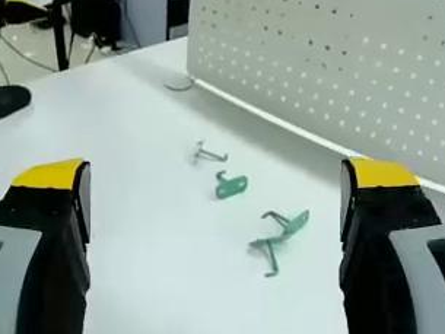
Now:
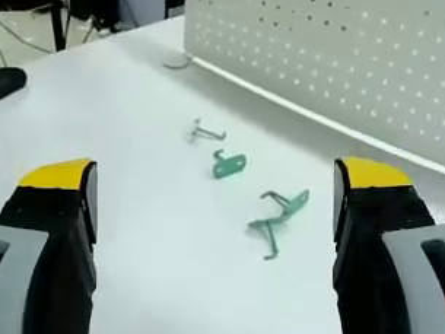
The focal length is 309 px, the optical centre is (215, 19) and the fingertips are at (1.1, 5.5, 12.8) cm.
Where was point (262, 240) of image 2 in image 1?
[263, 258]
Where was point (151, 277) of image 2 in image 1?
[152, 294]
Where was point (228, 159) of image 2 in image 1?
[230, 180]
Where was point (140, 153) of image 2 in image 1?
[144, 174]
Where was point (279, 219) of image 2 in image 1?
[279, 238]
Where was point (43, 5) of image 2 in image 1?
[39, 18]
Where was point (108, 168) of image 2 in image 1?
[112, 187]
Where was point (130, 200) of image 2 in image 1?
[133, 219]
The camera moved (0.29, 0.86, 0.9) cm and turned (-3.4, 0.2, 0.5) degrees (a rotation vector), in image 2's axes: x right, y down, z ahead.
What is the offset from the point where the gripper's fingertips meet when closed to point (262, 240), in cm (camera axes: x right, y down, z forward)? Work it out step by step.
In image 1: (263, 258)
Lens distortion: too large to triangulate
Depth: about 24.3 cm
Right of the camera: about 4.6 cm
Down from the camera: about 21.6 cm
Offset = (right, down, depth) - fingertips = (4.6, 21.6, 24.3) - (1.1, 5.5, 12.8) = (3.5, 16.1, 11.5) cm
Between the fingers? no
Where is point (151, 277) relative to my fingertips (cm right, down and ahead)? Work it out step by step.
In image 1: (152, 294)
Lens distortion: too large to triangulate
Depth: about 19.5 cm
Right of the camera: about -5.6 cm
Down from the camera: about 22.6 cm
Offset = (right, down, depth) - fingertips = (-5.6, 22.6, 19.5) - (1.1, 5.5, 12.8) = (-6.7, 17.1, 6.7) cm
Between the fingers? no
